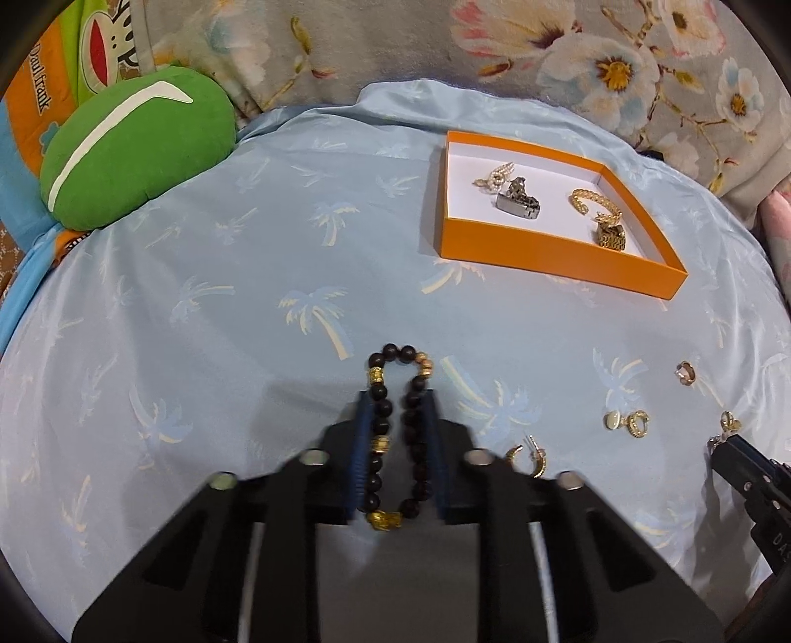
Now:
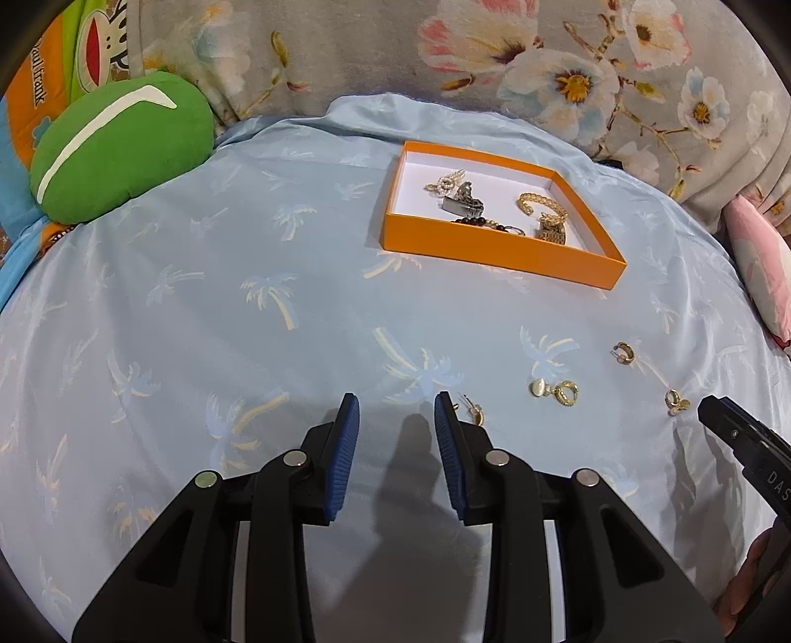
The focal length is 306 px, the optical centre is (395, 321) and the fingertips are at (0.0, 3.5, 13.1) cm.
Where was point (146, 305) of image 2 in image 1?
[170, 324]
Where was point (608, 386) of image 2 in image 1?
[674, 412]
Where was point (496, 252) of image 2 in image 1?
[558, 261]
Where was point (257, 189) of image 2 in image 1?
[289, 186]
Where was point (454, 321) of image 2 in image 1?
[526, 344]
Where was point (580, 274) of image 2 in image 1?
[642, 284]
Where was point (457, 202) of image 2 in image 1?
[511, 200]
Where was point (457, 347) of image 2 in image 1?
[532, 377]
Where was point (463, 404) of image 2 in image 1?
[527, 447]
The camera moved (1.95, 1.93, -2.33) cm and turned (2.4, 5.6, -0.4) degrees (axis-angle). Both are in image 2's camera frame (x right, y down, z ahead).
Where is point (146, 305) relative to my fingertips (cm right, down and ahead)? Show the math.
Match in image 1: (170, 324)
Lens distortion: too large to triangulate
Estimated depth ≈ 16.4 cm
Right of the camera ≈ -17.8 cm
Down from the camera ≈ -1.1 cm
From the fingertips = (right, down, depth) − fingertips = (-17.8, -1.1, 16.4) − (0.0, 3.5, 13.1) = (-17.8, -4.6, 3.3) cm
Is that point where the fingertips would close? no
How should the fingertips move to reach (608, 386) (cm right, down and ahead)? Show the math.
Match in image 1: (674, 412)
Lens distortion: too large to triangulate
Estimated depth ≈ 15.5 cm
Right of the camera ≈ 13.5 cm
Down from the camera ≈ 4.1 cm
From the fingertips = (right, down, depth) − fingertips = (13.5, 4.1, 15.5) − (0.0, 3.5, 13.1) = (13.5, 0.6, 2.4) cm
Is that point where the fingertips would close? no
